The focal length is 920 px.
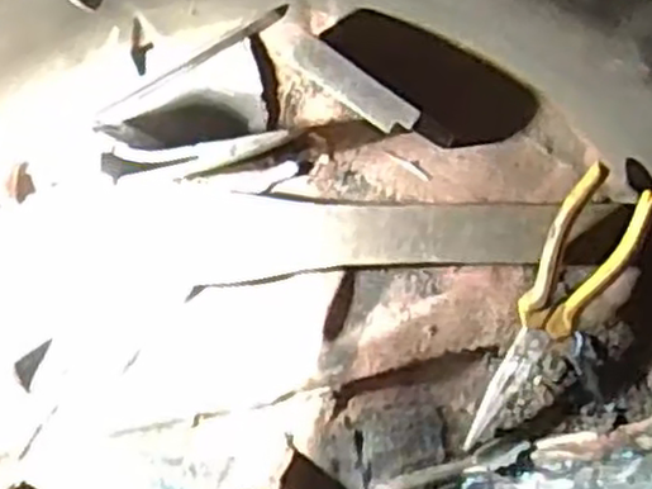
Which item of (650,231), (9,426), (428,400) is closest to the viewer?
(650,231)

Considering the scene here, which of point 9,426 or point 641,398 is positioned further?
point 9,426

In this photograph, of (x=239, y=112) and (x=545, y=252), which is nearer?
(x=545, y=252)

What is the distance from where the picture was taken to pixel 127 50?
2.041ft

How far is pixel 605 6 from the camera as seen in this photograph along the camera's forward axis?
1.432 ft

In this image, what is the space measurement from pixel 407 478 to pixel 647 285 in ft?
0.635

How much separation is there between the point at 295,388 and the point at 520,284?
0.513 feet

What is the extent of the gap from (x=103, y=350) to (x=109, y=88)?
178 mm

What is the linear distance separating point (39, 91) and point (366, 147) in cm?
22.1

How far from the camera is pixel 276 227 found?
0.617 m

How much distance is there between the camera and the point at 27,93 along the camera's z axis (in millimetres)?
632

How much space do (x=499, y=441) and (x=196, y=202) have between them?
25.4cm

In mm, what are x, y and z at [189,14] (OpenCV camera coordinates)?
(-89, -152, 611)

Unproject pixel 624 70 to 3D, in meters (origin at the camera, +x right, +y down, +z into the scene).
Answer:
(0.150, -0.087, 0.446)

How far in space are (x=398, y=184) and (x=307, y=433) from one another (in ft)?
0.548

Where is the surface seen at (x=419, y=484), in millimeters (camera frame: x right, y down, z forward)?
(61, 150, 596)

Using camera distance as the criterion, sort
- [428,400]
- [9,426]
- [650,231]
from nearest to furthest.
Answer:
[650,231]
[428,400]
[9,426]

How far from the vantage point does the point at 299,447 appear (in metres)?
0.597

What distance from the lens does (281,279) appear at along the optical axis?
2.007ft

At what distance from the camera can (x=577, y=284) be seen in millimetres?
569

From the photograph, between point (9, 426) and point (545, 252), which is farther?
point (9, 426)

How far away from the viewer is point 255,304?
61.4cm

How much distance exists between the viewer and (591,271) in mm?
561
